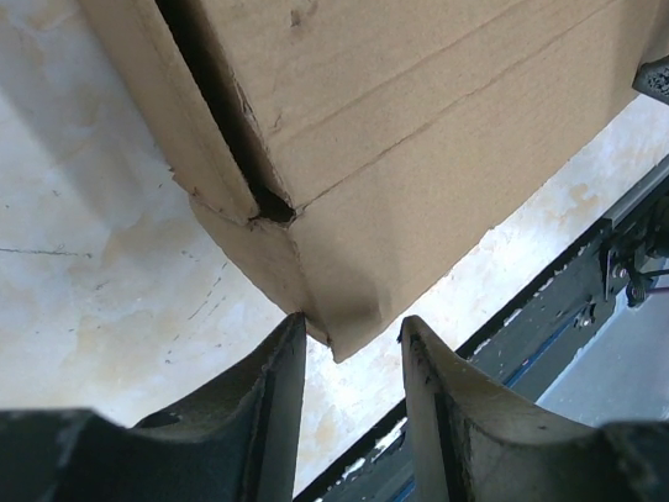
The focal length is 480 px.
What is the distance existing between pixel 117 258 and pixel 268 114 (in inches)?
3.60

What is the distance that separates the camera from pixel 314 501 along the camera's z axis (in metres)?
0.276

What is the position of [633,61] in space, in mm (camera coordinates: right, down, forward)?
(131, -83, 205)

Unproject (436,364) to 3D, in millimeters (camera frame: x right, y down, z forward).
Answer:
(22, 24, 101)

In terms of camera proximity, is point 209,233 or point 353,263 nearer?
point 353,263

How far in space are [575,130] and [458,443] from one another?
0.166 m

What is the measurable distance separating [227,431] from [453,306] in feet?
0.823

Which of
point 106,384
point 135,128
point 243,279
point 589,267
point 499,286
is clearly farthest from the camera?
point 589,267

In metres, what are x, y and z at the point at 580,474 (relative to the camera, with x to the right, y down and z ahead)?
(0.020, 0.018, 0.038)

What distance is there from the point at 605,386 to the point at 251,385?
0.570 meters

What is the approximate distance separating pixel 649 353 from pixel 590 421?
0.480ft

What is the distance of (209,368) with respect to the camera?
7.99 inches

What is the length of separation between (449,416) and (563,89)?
0.143 meters

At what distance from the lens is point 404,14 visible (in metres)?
0.117

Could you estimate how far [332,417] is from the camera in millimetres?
263

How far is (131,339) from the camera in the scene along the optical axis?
17.8cm

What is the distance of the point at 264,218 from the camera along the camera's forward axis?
4.73 inches

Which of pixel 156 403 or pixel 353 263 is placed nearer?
pixel 353 263

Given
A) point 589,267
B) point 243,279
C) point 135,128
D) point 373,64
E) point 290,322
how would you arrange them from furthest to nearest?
point 589,267, point 243,279, point 135,128, point 290,322, point 373,64

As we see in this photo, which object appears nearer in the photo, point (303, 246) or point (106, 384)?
point (303, 246)

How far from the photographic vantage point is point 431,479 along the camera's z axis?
93 mm

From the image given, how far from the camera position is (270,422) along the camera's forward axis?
0.088 meters

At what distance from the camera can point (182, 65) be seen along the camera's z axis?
101 mm
